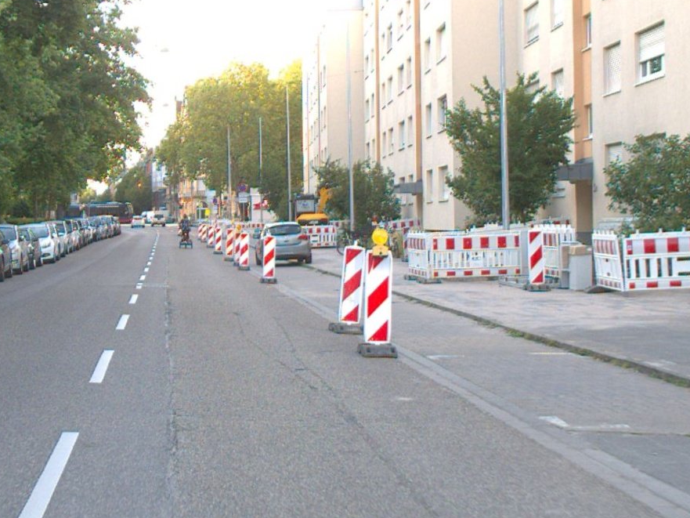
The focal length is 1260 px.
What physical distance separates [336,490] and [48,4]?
57.9 ft

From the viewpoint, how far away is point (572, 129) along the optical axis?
1420 inches

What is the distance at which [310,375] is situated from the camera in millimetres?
12956

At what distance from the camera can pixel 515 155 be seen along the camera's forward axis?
114 ft

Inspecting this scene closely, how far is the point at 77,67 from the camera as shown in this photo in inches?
2927

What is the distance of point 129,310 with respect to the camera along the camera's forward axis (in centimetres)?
2181

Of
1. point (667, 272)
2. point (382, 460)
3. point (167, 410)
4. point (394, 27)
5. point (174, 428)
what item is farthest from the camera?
point (394, 27)

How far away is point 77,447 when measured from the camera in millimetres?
8582

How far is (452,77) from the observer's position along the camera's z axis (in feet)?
165

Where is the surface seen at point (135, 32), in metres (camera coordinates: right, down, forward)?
(-12.23, -12.62, 72.84)

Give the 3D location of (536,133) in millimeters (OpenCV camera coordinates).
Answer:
(5301, -3330, 35948)

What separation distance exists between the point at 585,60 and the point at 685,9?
10.2 meters

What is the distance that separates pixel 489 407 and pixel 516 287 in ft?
54.3

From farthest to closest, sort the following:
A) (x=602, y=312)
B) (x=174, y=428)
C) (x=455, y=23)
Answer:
(x=455, y=23)
(x=602, y=312)
(x=174, y=428)

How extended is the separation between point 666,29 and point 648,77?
2161mm

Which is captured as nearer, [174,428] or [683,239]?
[174,428]

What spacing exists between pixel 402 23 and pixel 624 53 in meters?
31.9

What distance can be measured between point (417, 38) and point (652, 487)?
178ft

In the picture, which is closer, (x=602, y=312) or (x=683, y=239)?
(x=602, y=312)

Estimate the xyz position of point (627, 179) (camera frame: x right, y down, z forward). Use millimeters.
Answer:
(6072, -1656, 28126)

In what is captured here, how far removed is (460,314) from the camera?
21.0 m

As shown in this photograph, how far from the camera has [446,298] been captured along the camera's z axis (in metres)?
24.0

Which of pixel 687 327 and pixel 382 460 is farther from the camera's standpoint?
pixel 687 327
